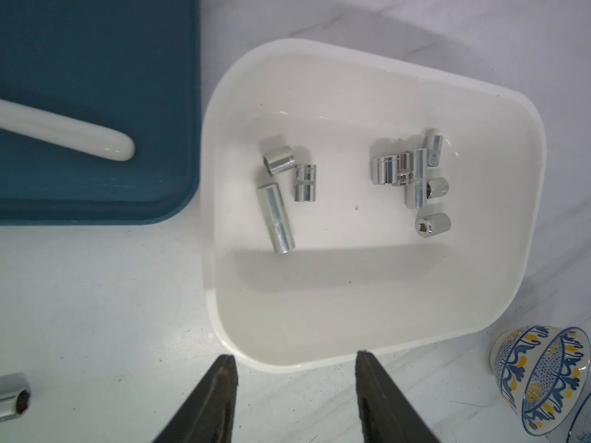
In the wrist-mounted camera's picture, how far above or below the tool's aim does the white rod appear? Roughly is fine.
7 cm up

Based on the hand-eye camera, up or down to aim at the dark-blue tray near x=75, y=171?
up

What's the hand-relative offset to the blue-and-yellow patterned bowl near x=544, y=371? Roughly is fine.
31 cm to the right, 20 cm down and 13 cm forward

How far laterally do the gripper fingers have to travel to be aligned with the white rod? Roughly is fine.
13 cm to the left

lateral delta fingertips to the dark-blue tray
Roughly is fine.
12 cm to the left

